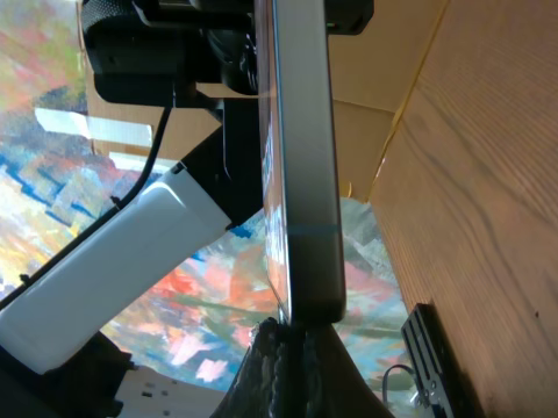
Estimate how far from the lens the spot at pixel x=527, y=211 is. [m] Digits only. 0.368
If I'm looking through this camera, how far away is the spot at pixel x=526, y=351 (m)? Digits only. 0.342
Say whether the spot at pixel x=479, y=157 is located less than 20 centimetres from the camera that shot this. No.
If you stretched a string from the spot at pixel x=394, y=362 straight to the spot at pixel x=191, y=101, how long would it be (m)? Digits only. 1.198
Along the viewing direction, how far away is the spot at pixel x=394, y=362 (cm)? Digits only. 120.8
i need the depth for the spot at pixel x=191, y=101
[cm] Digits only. 24.4
